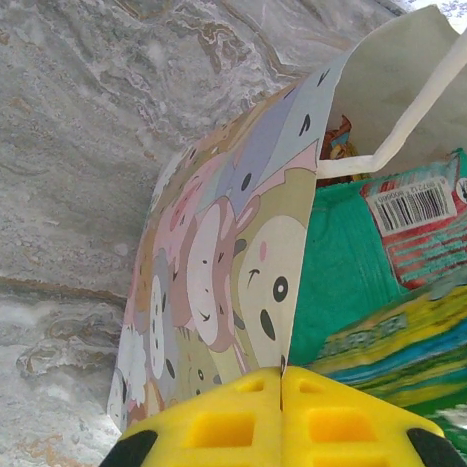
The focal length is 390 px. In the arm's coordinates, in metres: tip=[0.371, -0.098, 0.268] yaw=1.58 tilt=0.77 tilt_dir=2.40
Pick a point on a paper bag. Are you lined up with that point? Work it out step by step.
Paper bag: at (209, 317)
Spot straight below the gripper: (221, 363)
Gap right in the picture: about 0.006 m (measured parallel to the ground, though from here the point appears left of the landing spot)
Gap up in the picture: about 0.012 m
Picture right, in the arm's axes = (cos(yaw), sin(yaw)) = (cos(1.58), sin(1.58)) = (-0.009, 1.000)
Picture up, in the arm's axes = (-sin(yaw), cos(yaw)) = (-1.000, -0.009)
Move = gap right * picture right + gap up * picture up = 0.006 * (-0.009, 1.000) + 0.012 * (-1.000, -0.009) = (-0.012, 0.006) m
Target = tip + move = (0.371, -0.098) + (-0.012, 0.006) = (0.359, -0.092) m
Length of the move = sqrt((-0.012)^2 + 0.006^2) = 0.013 m
Lined up (within 0.02 m)? 0.013 < 0.02, so yes
